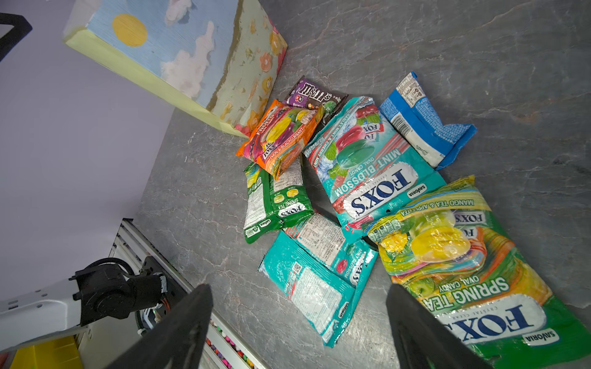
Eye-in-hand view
- Measure how far point (x=390, y=230) and point (x=429, y=347) are from each other. In millimetres, please. No need to be exact.
- 193 millimeters
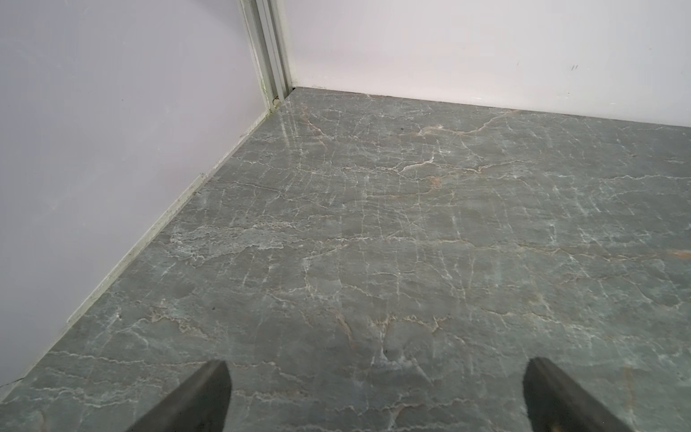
- Measure how far point (x=96, y=209) and point (x=499, y=343) are from each other. In millimetres, please. No need to be exact.
- 328 millimeters
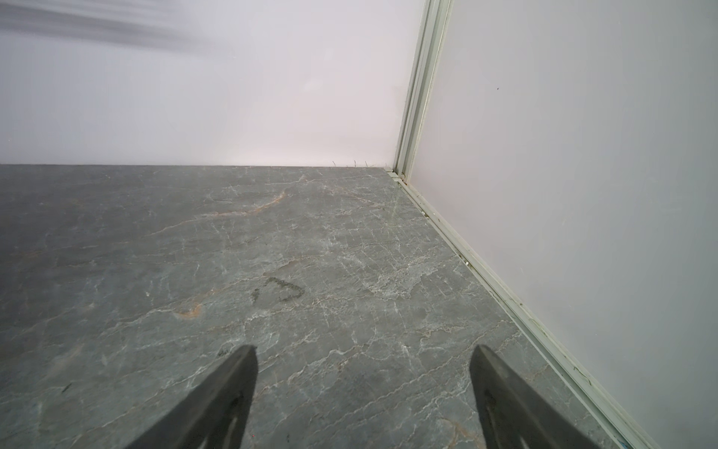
- Measure how far point (x=327, y=39) and point (x=434, y=159) are from each other. In millimetres, please. No need to be exact.
- 271 millimeters
